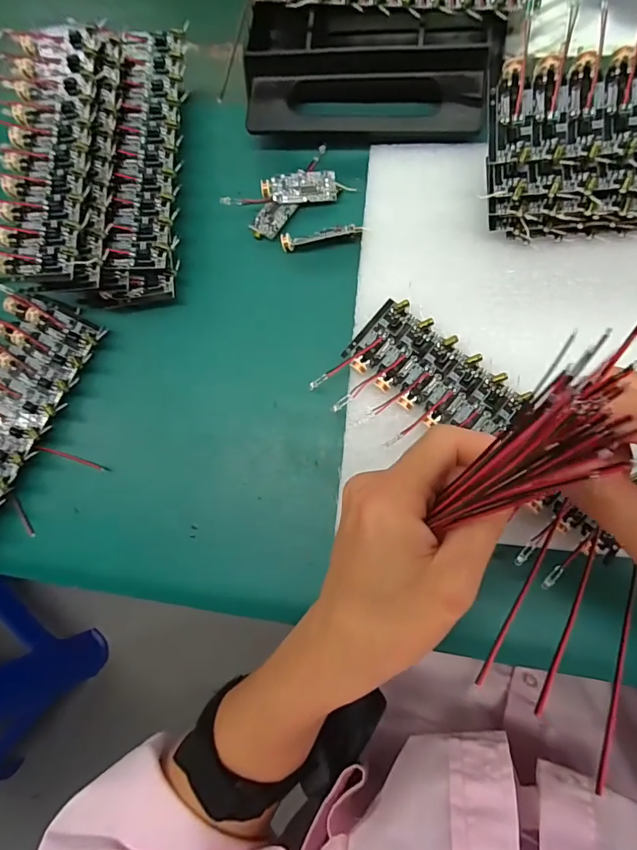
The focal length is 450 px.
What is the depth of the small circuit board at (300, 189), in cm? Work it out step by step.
Edge pixels: (260, 187), (340, 187)
Actual size ≈ 4.7 cm
Size in the image = 340 - 260 = 80 px
Depth = focal length · actual size / size in the image = 450 · 4.7 / 80 = 26.4 cm
